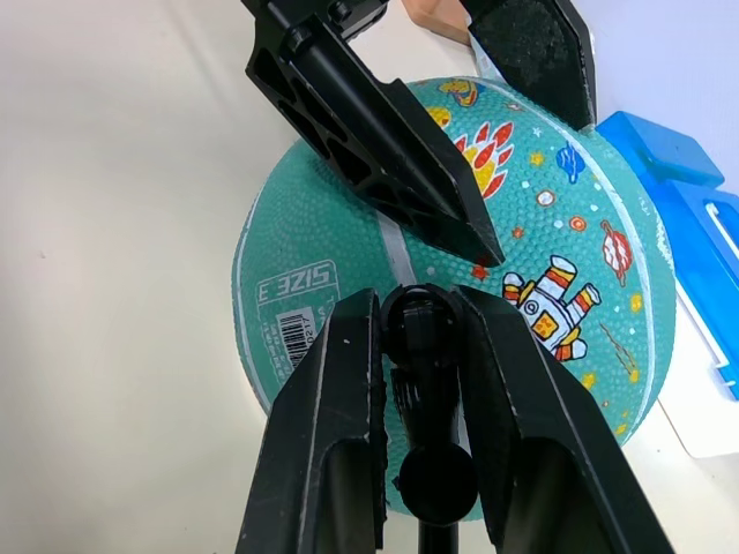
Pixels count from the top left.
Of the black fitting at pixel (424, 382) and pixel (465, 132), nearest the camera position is the black fitting at pixel (424, 382).
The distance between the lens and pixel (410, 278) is 4.7 in.
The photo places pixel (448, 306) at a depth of 3.7 in.
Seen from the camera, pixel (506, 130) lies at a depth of 5.2 in.
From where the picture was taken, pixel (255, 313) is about 5.5 in away.
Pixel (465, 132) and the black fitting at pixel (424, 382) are 3.1 in apart.
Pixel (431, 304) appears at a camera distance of 3.7 in.
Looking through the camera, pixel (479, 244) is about 4.4 in away.
